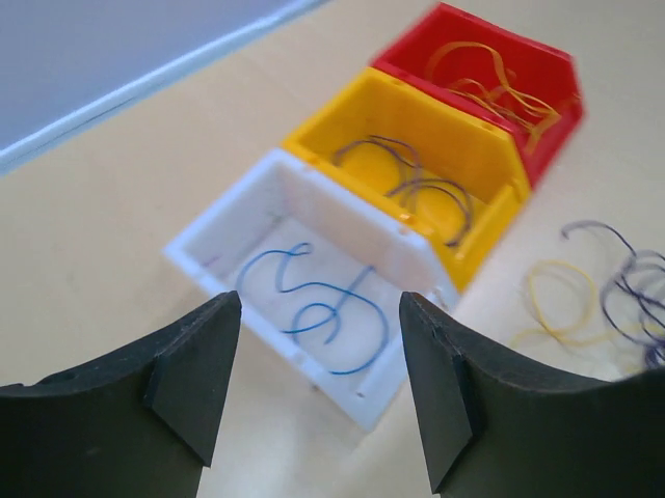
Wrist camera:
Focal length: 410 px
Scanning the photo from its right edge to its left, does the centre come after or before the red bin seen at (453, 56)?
after
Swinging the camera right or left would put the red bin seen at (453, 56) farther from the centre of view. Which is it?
left
